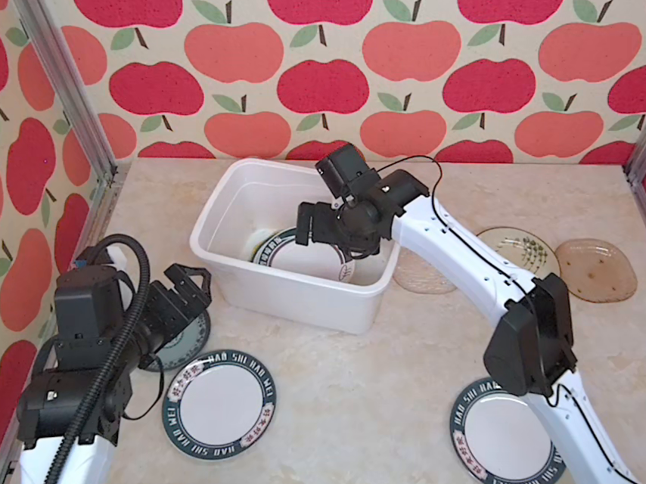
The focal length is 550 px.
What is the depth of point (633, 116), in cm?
117.8
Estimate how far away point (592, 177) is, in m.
1.225
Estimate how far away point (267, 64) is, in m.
1.082
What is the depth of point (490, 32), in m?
1.041
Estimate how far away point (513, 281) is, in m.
0.618
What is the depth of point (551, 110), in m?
1.174
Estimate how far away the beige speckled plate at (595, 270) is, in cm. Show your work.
Endpoints: (566, 240), (624, 299)
Real size ≈ 14.8 cm
Apparent size = sqrt((624 - 566)^2 + (299 - 240)^2) = 83 px
Distance from the camera = focal length * real size / apparent size = 550 * 14.8 / 83 = 98.1 cm
